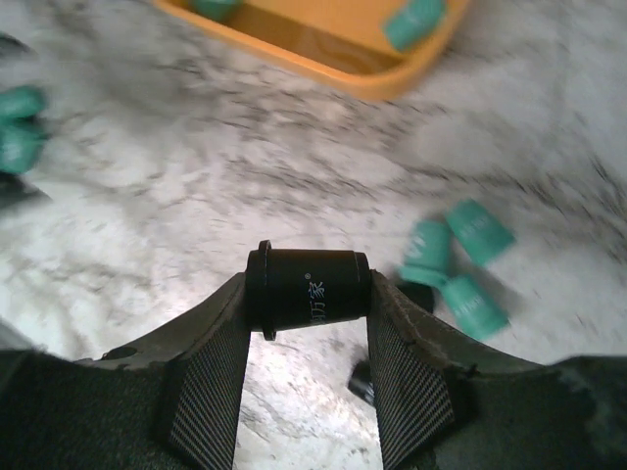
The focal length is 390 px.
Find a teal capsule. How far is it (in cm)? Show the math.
Location: (23, 139)
Endpoints: (23, 122), (23, 172)
Size in pixels = 172 - 122 = 50 px
True size ~ 4.8 cm
Depth = focal length * true size / size in pixels = 390 * 4.8 / 50 = 37.4 cm
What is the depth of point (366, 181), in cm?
30.5
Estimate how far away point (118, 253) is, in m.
0.360
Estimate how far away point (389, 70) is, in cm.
30.0
